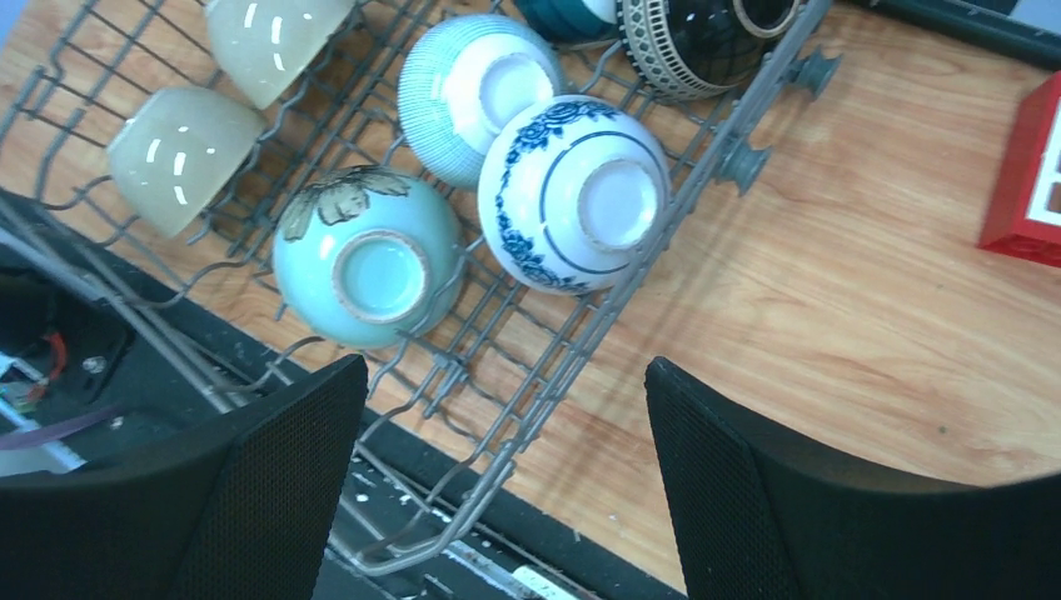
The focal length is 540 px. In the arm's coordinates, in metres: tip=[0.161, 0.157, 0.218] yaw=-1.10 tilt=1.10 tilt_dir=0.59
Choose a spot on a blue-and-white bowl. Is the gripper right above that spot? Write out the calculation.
Blue-and-white bowl: at (576, 178)
Spot straight below the gripper: (592, 397)
Offset right in the picture: about 0.006 m (measured parallel to the ground, though from here the point appears left of the landing spot)
Offset up in the picture: about 0.102 m
Picture right, in the arm's axes = (cos(yaw), sin(yaw)) = (cos(-1.10), sin(-1.10)) = (0.454, -0.891)
Picture up, in the arm's axes = (-sin(yaw), cos(yaw)) = (0.891, 0.454)
Move = offset right * picture right + offset up * picture up = 0.006 * (0.454, -0.891) + 0.102 * (0.891, 0.454) = (0.094, 0.041) m
New position = tip + move = (0.161, 0.157) + (0.094, 0.041) = (0.255, 0.198) m
Distance to move = sqrt(0.094^2 + 0.041^2) = 0.103 m
Lined up (within 0.02 m)? 0.103 >= 0.02, so no
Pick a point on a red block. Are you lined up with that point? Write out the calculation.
Red block: at (1022, 224)
Spot straight below the gripper: (592, 397)
Offset right in the picture: about 0.232 m
Offset up in the picture: about 0.086 m
Picture right, in the arm's axes = (cos(yaw), sin(yaw)) = (cos(-1.10), sin(-1.10)) = (0.454, -0.891)
Picture up, in the arm's axes = (-sin(yaw), cos(yaw)) = (0.891, 0.454)
Move = offset right * picture right + offset up * picture up = 0.232 * (0.454, -0.891) + 0.086 * (0.891, 0.454) = (0.182, -0.168) m
New position = tip + move = (0.161, 0.157) + (0.182, -0.168) = (0.343, -0.011) m
Distance to move = sqrt(0.182^2 + (-0.168)^2) = 0.248 m
Lined up (within 0.02 m)? 0.248 >= 0.02, so no
